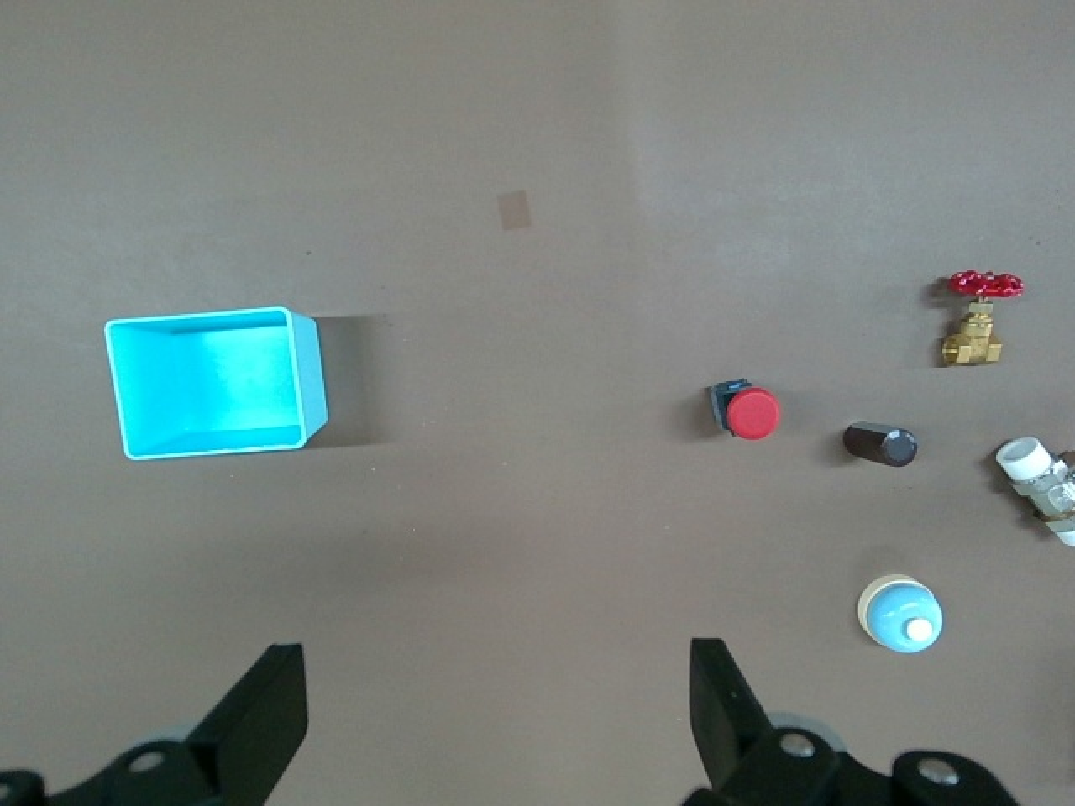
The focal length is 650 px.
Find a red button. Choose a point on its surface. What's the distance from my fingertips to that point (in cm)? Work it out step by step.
Where the fingertips would meet: pixel (501, 656), depth ~ 16.4 cm
Red button: pixel (756, 407), depth ~ 47.6 cm
Forward = object depth - fingertip depth = 47.6 - 16.4 = 31.2 cm
Right of the fingertips ~ 16.7 cm
Down from the fingertips ~ -6.5 cm
Total distance = sqrt(forward**2 + right**2 + down**2) = sqrt(31.2**2 + 16.7**2 + (-6.5)**2) = 36.0 cm
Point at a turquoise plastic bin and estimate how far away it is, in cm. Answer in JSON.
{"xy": [225, 382], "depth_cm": 56.1}
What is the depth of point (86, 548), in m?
0.585
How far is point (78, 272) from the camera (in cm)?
55.2
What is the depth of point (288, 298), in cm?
55.0
